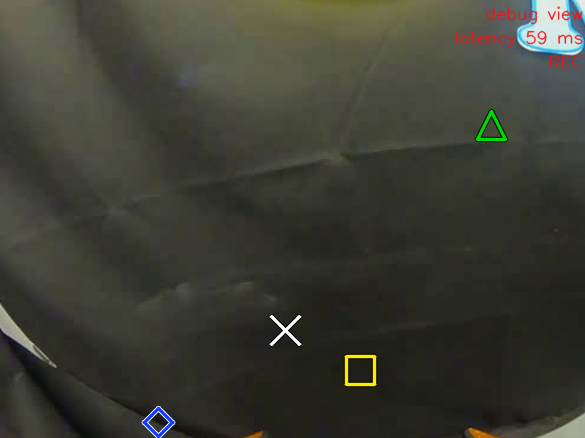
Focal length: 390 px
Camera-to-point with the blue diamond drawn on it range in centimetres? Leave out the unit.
68.1
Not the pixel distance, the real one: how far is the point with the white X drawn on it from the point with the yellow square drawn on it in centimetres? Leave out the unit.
19.5
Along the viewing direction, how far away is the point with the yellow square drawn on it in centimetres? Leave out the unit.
69.9
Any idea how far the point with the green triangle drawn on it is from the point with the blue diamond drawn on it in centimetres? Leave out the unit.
88.4
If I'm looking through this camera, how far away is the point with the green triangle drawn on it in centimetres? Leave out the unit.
51.6
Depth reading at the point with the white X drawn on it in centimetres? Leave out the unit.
64.2
